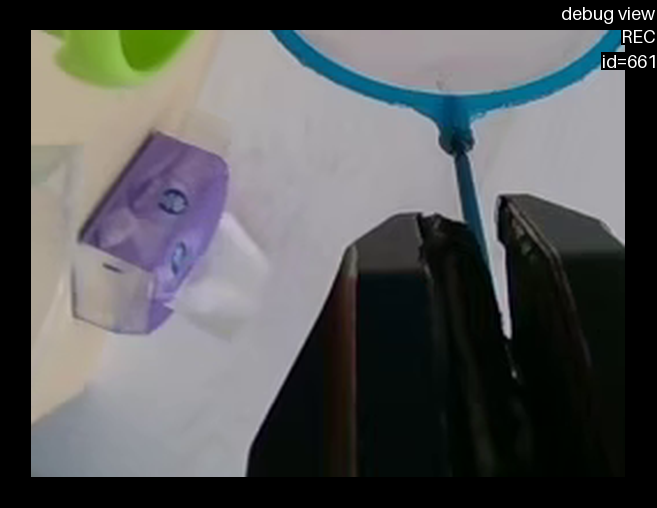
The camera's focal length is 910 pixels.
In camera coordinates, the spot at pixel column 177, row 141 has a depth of 25.6 in.
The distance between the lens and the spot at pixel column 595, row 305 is 2.7 in.
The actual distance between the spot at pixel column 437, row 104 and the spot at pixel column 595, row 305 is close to 3.8 in.
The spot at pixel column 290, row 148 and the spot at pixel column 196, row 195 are 4.0 in apart.
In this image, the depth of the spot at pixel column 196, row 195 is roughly 24.6 in.
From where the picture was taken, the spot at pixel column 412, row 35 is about 6.6 in away.
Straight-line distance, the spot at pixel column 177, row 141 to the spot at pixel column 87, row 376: 8.7 in.
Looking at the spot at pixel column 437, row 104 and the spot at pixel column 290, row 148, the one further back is the spot at pixel column 290, row 148.
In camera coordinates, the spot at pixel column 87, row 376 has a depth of 29.4 in.
